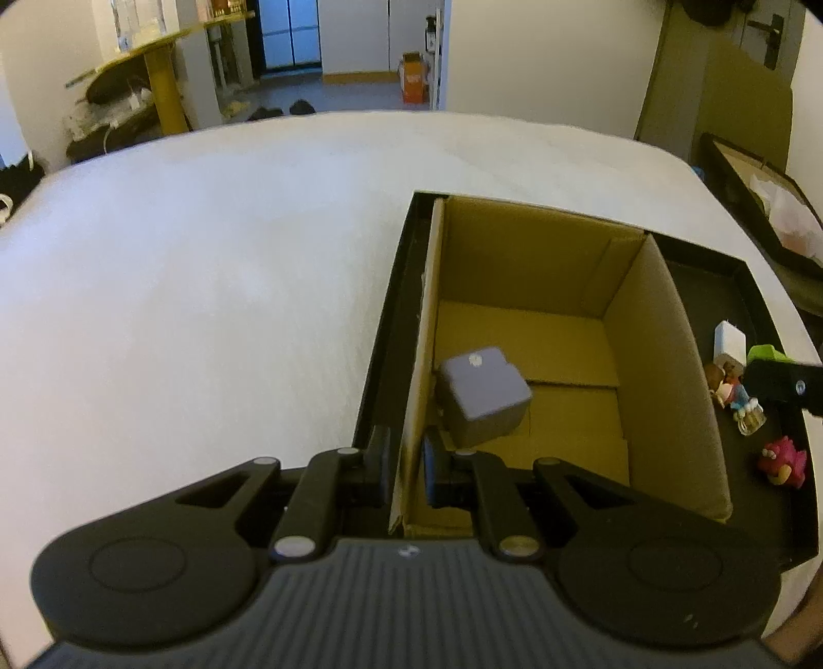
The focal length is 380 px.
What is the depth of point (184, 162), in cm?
51.4
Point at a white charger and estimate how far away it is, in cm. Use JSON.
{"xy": [730, 347], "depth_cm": 26.1}
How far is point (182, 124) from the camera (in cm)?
81.6
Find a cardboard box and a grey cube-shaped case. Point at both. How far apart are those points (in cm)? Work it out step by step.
Cardboard box: pixel (663, 371), depth ≈ 18.8 cm
Grey cube-shaped case: pixel (486, 393), depth ≈ 20.4 cm
Difference in the image plane ≈ 10.9 cm
Depth difference = 20.4 - 18.8 = 1.6 cm
Distance = √(difference in the image plane² + depth difference²) = √(10.9² + 1.6²) = 11.0 cm
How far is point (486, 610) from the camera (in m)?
0.044
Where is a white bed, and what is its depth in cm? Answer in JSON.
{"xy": [205, 307], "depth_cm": 30.8}
